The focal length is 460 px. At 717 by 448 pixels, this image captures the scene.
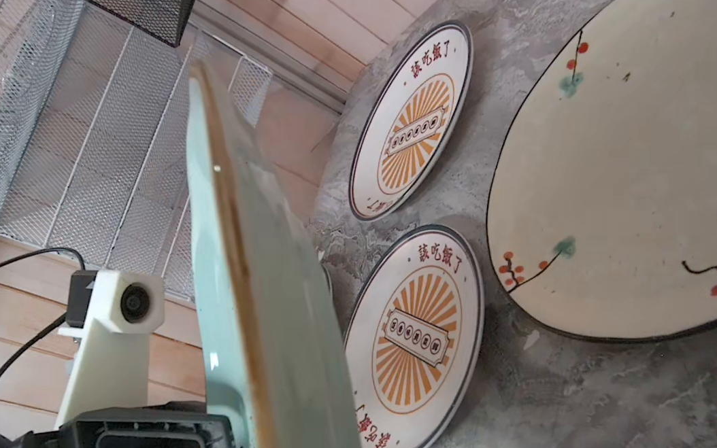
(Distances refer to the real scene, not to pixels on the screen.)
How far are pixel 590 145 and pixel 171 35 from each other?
1.670 ft

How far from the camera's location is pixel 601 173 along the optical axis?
262mm

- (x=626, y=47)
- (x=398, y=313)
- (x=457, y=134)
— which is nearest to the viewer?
(x=626, y=47)

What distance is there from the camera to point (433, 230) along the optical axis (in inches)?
14.36

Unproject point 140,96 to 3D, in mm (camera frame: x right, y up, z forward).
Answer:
(-280, 149, 593)

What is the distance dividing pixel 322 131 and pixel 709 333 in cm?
69.1

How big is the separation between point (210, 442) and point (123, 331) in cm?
9.4

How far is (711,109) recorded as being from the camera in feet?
0.734

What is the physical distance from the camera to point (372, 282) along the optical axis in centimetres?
42.6

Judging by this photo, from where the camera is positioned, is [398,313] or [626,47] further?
[398,313]

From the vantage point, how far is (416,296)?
14.71 inches

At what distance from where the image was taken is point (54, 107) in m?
0.616

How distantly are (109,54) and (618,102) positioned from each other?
64.1 cm

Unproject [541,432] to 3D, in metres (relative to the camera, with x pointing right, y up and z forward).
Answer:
(0.096, -0.103, 0.233)

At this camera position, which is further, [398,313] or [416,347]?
[398,313]

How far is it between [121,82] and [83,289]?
1.381 feet

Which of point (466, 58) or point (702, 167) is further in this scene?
point (466, 58)

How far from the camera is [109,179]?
1.886 feet

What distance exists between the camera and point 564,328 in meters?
0.224

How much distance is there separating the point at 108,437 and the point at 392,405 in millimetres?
210

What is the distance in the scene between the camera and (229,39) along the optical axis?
74.1cm

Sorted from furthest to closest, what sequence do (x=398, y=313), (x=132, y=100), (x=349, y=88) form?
(x=349, y=88), (x=132, y=100), (x=398, y=313)

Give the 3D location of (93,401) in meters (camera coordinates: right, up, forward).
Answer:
(-0.137, -0.086, 0.219)
